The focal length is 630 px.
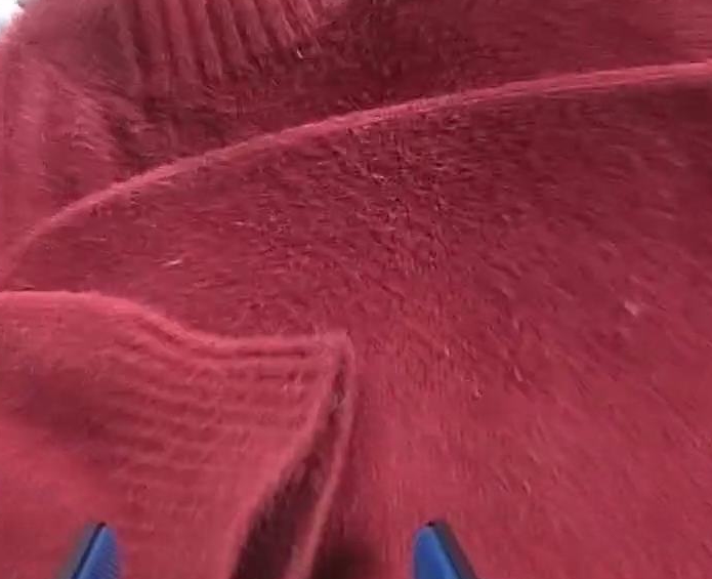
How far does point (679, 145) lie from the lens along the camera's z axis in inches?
5.48

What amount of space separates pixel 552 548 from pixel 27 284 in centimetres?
17.5

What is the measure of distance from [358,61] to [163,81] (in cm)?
6.4

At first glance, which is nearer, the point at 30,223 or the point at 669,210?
the point at 669,210

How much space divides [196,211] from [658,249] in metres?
0.123

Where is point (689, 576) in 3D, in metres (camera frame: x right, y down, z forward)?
(0.084, 0.064, 0.125)

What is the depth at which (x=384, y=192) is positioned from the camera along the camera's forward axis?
0.536ft

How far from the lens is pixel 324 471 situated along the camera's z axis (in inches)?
5.94

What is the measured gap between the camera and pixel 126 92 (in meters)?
0.193

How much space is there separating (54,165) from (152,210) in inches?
2.03

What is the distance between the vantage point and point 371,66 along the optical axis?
166 millimetres

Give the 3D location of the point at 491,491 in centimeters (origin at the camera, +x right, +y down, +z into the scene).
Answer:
(3.4, 4.8, 14.6)

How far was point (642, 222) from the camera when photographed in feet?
0.473

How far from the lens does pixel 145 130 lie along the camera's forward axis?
190mm

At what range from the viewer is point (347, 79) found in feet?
0.557

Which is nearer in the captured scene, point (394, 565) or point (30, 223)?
point (394, 565)

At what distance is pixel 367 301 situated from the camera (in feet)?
0.540

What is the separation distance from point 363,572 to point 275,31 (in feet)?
0.495

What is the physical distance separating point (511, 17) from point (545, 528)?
126 mm

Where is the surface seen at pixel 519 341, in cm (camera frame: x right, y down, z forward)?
(4.1, 1.2, 15.2)
